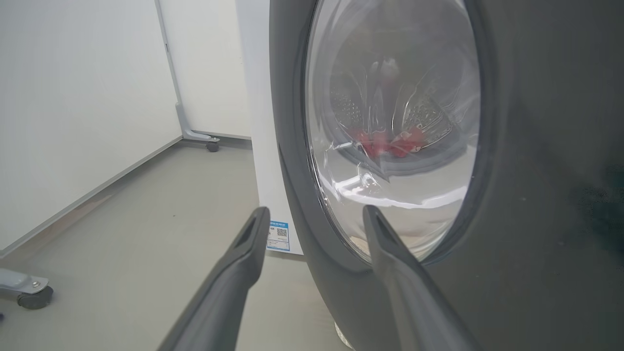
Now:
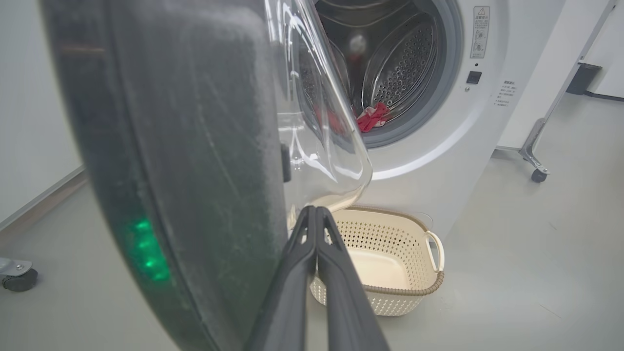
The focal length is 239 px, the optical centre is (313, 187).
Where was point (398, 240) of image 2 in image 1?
hidden
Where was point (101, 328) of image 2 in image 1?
out of view
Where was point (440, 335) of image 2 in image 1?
out of view
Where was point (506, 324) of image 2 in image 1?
out of view
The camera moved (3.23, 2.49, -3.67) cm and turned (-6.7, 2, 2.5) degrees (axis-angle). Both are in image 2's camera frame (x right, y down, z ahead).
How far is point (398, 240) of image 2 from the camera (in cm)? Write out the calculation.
In image 1: hidden, so can't triangulate
Depth ≈ 60.5 cm
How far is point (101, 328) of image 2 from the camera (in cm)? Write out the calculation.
In image 1: out of view, so can't triangulate
Depth ≈ 40.9 cm
